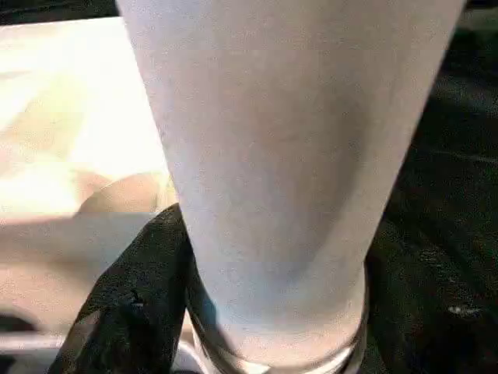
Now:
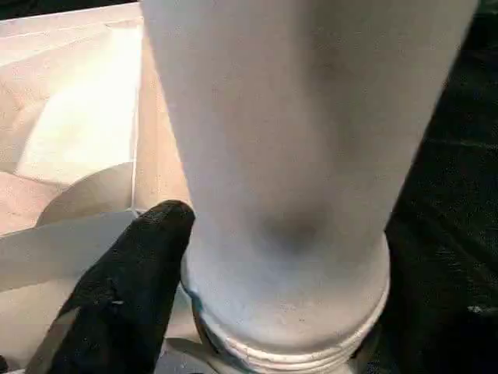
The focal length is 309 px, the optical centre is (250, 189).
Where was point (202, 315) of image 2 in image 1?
on the gripper
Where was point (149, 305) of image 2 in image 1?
on the gripper
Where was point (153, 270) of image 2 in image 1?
on the gripper
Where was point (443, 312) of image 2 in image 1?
on the gripper
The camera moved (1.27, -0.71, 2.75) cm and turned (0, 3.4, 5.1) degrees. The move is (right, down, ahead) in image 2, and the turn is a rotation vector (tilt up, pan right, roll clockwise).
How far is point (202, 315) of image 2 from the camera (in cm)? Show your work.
In image 1: it moves with the camera, so can't triangulate
Depth by eye ≈ 8.0 cm
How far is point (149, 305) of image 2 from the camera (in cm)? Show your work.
In image 1: it moves with the camera, so can't triangulate
Depth by eye ≈ 7.1 cm
